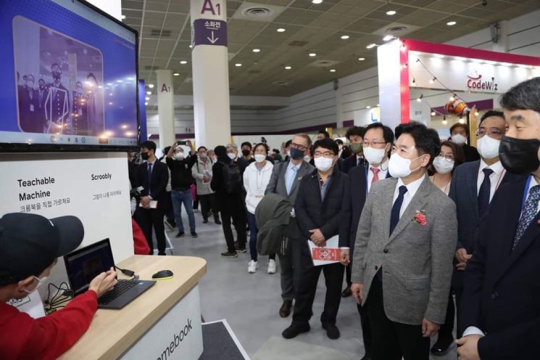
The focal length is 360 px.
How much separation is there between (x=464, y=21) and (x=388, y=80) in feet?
16.1

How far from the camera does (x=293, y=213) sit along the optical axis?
306cm

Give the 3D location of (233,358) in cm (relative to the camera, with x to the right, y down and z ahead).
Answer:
(-23, 115, 234)

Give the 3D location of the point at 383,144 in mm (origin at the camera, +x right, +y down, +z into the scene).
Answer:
(830, -262, 2635)

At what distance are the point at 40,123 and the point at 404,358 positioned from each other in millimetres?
1993

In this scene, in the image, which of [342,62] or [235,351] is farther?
[342,62]

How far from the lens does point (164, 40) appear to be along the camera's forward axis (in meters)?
10.1

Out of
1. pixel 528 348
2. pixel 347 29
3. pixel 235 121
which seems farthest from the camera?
pixel 235 121

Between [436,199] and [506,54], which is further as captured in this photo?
[506,54]

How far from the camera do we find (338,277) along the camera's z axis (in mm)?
2895

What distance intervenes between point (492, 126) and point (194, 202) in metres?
7.66

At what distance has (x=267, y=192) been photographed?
3.59m

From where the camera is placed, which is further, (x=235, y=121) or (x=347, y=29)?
(x=235, y=121)

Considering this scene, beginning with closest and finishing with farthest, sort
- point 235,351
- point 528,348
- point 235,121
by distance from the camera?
point 528,348 → point 235,351 → point 235,121

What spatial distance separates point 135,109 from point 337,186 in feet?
5.21

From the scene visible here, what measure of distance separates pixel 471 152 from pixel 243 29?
7028mm

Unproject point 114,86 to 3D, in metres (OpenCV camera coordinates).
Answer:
(-0.81, -0.48, 1.87)

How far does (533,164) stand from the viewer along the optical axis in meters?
1.14

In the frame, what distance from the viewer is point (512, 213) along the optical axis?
4.00 ft

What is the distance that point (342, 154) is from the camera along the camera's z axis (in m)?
6.09

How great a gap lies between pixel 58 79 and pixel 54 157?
328 millimetres

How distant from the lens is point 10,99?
1.25 m

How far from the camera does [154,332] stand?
1.50m
